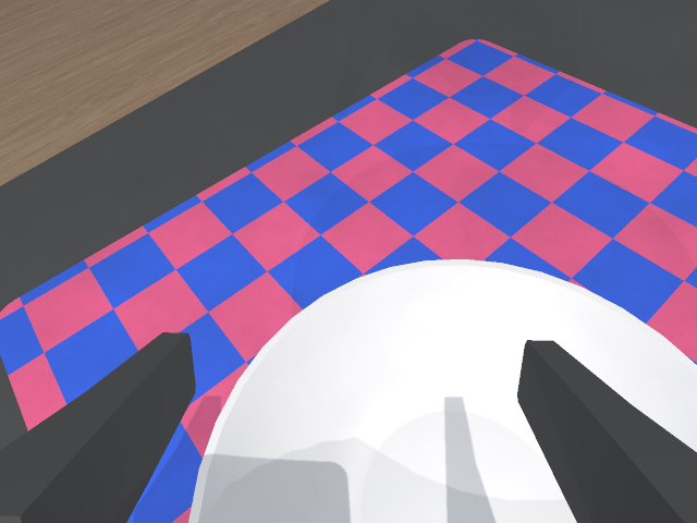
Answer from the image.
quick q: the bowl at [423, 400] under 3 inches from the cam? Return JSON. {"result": false}
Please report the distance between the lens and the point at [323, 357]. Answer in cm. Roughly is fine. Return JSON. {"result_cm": 18}
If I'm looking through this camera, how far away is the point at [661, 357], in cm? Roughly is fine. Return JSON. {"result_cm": 15}
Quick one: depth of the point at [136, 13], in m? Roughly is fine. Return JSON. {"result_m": 2.06}
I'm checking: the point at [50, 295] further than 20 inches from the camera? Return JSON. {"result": false}
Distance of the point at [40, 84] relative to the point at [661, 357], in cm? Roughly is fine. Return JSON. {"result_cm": 220}
